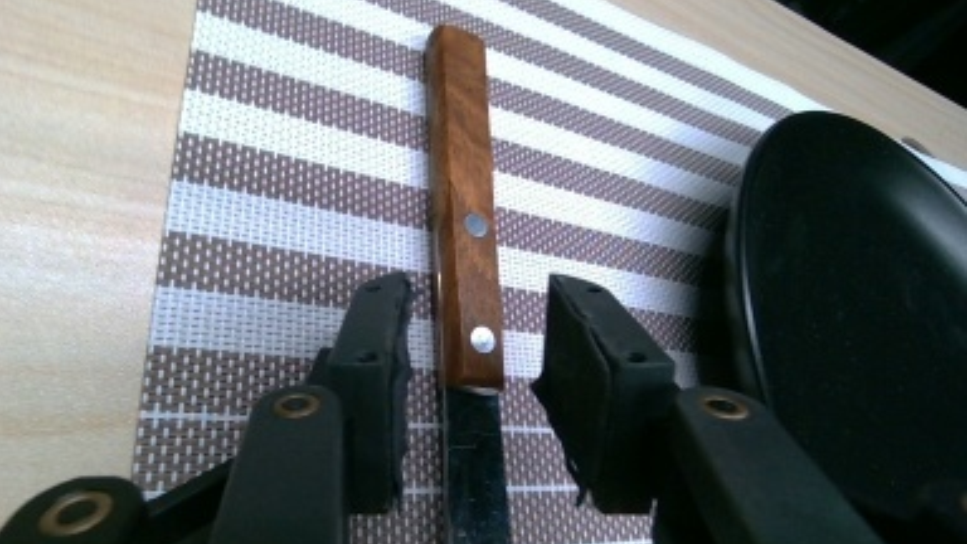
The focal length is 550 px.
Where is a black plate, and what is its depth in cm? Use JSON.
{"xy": [847, 217], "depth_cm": 20.6}
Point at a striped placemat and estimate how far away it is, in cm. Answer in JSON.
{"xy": [630, 114], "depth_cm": 18.6}
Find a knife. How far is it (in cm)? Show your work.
Pixel: (472, 353)
Edge pixels: (437, 312), (500, 309)
Apparent span = √((500 − 437)² + (312 − 309)²) = 63 px
Actual span ≈ 1.3 cm
Distance = focal length × actual span / apparent span = 550 × 1.3 / 63 = 11.3 cm
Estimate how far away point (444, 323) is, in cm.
10.9
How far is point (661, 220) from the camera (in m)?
0.173
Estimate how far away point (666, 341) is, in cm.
15.3
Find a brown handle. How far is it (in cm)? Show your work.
Pixel: (457, 89)
Edge pixels: (430, 210), (491, 206)
Apparent span = √((491 − 430)² + (210 − 206)²) = 61 px
Actual span ≈ 1.4 cm
Distance = focal length × actual span / apparent span = 550 × 1.4 / 61 = 12.6 cm
